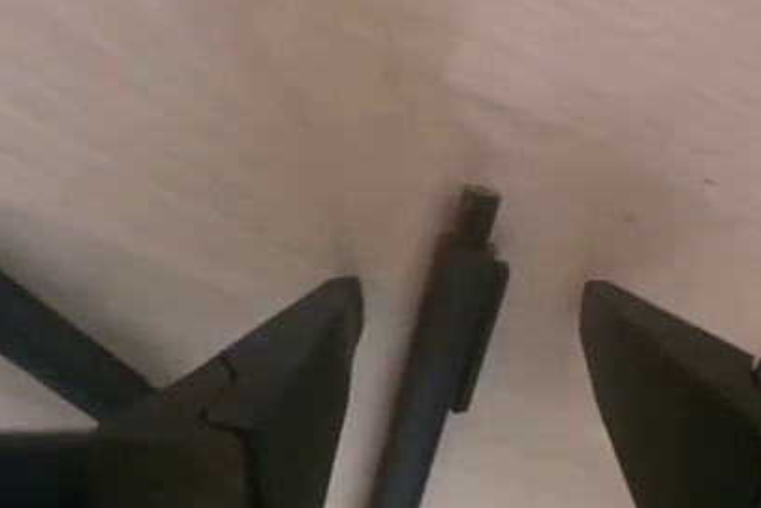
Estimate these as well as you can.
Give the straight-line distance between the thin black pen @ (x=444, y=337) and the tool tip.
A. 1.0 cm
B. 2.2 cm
A. 1.0 cm
